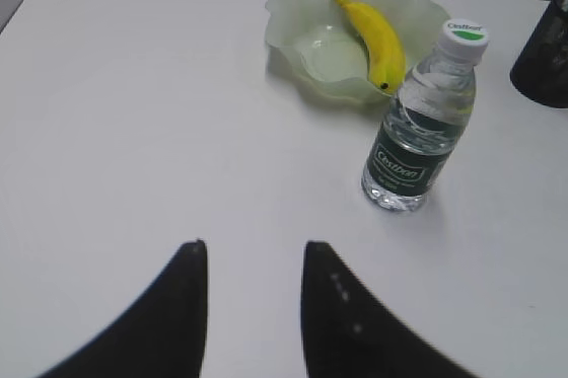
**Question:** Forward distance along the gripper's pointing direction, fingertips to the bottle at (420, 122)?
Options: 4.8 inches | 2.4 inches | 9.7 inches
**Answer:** 9.7 inches

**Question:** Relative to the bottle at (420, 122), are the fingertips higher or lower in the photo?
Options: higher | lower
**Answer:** lower

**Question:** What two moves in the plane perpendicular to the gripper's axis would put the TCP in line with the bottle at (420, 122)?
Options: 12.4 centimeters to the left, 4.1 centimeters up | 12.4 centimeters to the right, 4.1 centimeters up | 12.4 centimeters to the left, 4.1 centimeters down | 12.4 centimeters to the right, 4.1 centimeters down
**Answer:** 12.4 centimeters to the right, 4.1 centimeters down

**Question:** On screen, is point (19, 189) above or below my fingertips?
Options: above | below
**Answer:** above

